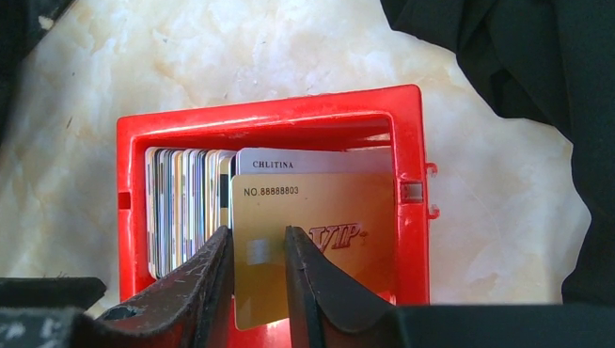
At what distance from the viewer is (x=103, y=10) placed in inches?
10.35

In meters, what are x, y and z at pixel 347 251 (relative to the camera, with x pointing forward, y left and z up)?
(0.162, -0.015, -0.031)

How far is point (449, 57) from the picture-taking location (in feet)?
0.664

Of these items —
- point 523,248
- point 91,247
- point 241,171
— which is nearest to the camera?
point 241,171

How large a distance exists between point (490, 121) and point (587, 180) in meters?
0.056

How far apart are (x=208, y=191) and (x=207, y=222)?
12 mm

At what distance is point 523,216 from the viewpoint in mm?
191

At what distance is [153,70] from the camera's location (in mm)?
250

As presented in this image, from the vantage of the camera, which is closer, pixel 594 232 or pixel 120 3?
pixel 594 232

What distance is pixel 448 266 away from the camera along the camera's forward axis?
19.9cm

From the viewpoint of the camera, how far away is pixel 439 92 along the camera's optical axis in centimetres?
20.3

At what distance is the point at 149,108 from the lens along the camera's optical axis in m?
0.249

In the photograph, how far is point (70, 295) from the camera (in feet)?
0.762

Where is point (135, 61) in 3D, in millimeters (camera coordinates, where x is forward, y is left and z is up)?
(254, 111, 73)

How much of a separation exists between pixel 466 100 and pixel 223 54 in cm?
13.5

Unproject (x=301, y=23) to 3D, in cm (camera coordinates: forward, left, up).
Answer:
(22.4, 0.4, 8.3)

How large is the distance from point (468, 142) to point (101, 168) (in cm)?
22.1

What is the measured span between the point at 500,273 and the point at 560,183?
4.7 cm

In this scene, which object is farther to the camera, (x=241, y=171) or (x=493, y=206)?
(x=493, y=206)

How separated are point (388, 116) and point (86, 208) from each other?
0.219m

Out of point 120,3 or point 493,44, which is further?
point 120,3

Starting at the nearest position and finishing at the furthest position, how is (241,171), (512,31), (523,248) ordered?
1. (241,171)
2. (512,31)
3. (523,248)

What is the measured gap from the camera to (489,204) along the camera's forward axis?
0.639 ft
